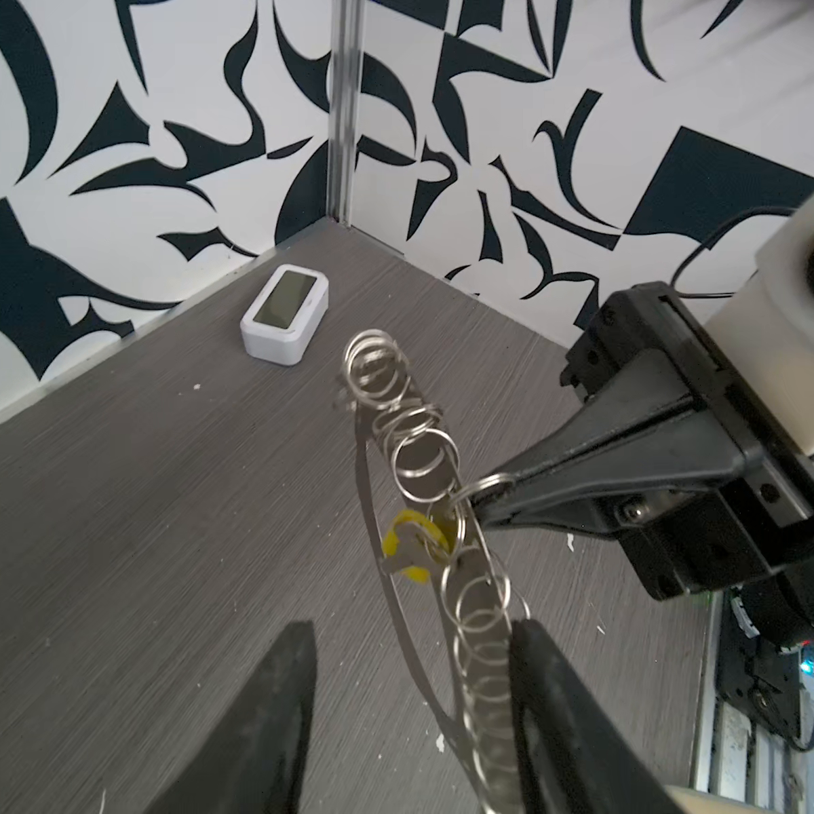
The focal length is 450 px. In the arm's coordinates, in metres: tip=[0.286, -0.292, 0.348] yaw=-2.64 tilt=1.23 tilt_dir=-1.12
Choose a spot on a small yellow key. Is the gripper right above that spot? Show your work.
Small yellow key: at (411, 542)
Going straight down, the gripper lands at: (342, 798)
Offset right in the image ≈ 0.006 m
Offset up in the image ≈ 0.039 m
Image right, in the arm's axes = (cos(yaw), sin(yaw)) = (cos(-2.64), sin(-2.64)) = (-0.877, -0.481)
Image up, in the arm's axes = (-sin(yaw), cos(yaw)) = (0.481, -0.877)
Move = offset right × image right + offset up × image up = 0.006 × (-0.877, -0.481) + 0.039 × (0.481, -0.877) = (0.013, -0.037) m
Target = tip + move = (0.286, -0.292) + (0.013, -0.037) = (0.299, -0.329) m
Length of the move = √(0.013² + (-0.037)²) = 0.039 m
Lined up (within 0.02 m)? 0.039 ≥ 0.02, so no
